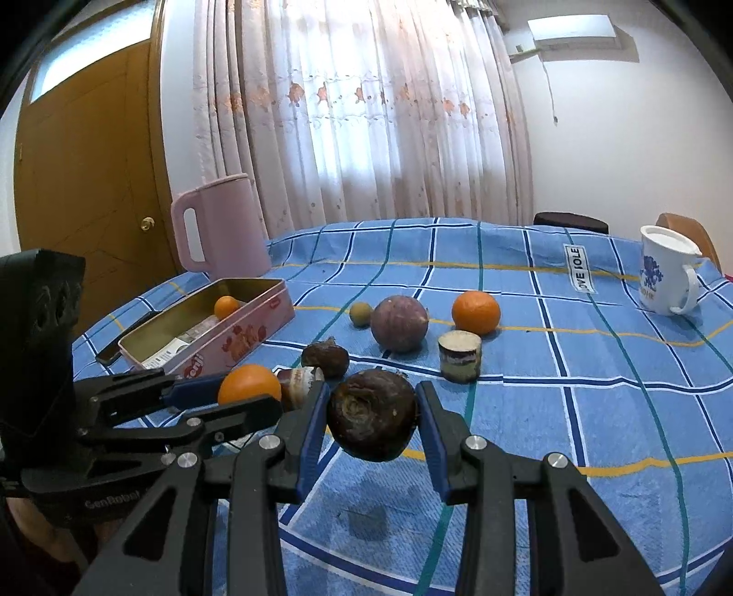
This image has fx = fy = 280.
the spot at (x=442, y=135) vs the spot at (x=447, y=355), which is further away The spot at (x=442, y=135) lies farther out.
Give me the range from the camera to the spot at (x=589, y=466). About 4.2 inches from the camera.
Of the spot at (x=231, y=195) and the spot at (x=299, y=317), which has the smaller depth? the spot at (x=299, y=317)
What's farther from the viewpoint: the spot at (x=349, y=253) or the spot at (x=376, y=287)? The more distant is the spot at (x=349, y=253).
